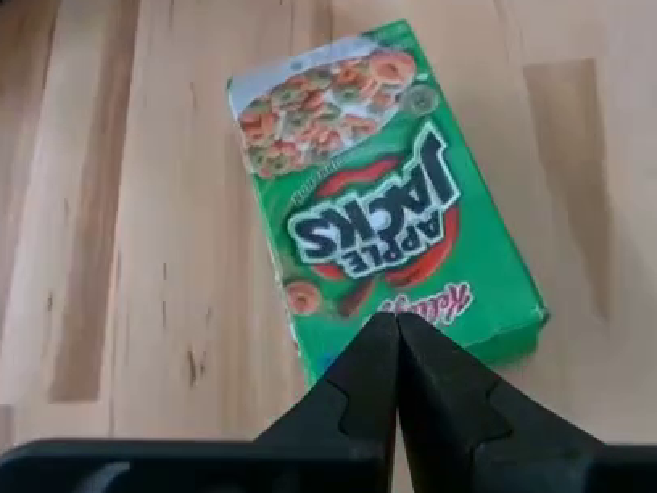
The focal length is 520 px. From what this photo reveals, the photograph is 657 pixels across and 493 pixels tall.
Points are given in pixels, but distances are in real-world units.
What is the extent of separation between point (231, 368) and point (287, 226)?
68mm

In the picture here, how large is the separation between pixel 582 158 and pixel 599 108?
2.7cm

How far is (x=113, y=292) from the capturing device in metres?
0.223

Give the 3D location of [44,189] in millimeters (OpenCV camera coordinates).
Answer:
(-130, -26, 245)

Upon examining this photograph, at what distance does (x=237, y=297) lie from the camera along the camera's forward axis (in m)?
0.216

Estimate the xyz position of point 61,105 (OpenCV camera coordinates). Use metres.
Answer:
(-0.130, -0.069, 0.260)

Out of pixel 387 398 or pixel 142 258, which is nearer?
pixel 387 398

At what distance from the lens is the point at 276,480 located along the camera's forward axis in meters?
0.035

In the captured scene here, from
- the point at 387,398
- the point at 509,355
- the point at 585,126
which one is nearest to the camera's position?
the point at 387,398

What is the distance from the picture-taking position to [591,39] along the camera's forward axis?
237 mm

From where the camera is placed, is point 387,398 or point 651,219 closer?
point 387,398

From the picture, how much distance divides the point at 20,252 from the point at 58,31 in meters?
0.123

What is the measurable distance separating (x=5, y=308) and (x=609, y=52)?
11.47 inches

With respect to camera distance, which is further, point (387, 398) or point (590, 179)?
point (590, 179)

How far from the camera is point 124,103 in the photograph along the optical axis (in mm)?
256

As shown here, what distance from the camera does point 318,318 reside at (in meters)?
0.163

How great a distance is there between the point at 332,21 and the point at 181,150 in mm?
98

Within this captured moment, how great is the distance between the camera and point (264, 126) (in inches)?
7.40

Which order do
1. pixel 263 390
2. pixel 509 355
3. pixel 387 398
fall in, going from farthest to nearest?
pixel 263 390, pixel 509 355, pixel 387 398

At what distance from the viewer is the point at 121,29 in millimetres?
272

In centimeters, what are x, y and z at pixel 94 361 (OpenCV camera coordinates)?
(-9.4, 4.6, 21.4)

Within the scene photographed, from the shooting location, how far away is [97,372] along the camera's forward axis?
0.696ft

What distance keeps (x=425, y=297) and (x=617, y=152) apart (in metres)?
0.123
